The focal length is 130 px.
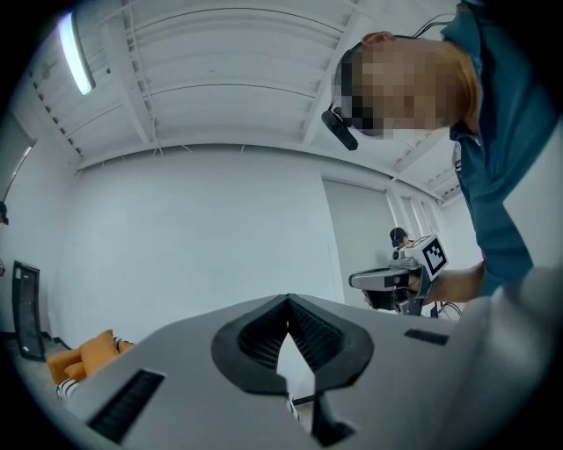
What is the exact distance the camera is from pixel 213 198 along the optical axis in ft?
3.588

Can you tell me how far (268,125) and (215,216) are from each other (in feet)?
3.691

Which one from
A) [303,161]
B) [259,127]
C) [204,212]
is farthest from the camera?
[303,161]

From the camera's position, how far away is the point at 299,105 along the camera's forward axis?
41.72 inches

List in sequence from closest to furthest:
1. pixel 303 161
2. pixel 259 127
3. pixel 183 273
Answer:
pixel 183 273, pixel 259 127, pixel 303 161

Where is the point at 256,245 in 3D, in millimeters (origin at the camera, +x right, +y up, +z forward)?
(-212, -161, 1040)

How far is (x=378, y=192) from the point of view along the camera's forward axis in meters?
1.965

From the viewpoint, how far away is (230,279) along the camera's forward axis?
0.904 m

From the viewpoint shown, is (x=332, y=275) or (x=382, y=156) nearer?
(x=332, y=275)

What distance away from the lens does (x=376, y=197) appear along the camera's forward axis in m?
1.903

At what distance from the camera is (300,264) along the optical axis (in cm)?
106.7

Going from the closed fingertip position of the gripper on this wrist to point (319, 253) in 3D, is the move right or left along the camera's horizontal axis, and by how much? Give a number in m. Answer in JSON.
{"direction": "right", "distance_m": 0.320}

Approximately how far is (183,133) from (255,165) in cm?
91.4

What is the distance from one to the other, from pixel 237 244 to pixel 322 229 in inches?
30.42

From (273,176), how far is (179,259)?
113.9 centimetres

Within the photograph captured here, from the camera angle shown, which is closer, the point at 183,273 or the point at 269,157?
the point at 183,273

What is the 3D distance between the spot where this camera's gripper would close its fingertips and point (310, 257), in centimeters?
105.2

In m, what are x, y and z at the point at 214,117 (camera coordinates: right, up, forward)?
(-0.710, 1.123, 1.054)

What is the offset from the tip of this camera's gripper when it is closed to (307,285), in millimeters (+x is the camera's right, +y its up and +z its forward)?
(192, -434, 910)

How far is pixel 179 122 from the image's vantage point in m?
0.994

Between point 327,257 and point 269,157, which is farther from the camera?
point 269,157

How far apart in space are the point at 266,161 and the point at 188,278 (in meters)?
1.333

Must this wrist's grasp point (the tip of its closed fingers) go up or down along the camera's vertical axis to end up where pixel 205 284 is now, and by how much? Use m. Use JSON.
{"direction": "down", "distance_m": 0.379}

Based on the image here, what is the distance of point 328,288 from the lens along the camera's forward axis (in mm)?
1048

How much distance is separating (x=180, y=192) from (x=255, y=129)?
3.323ft

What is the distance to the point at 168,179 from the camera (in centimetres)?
104.6

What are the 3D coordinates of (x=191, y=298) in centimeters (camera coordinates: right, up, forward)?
(-66.7, -53.2, 78.4)
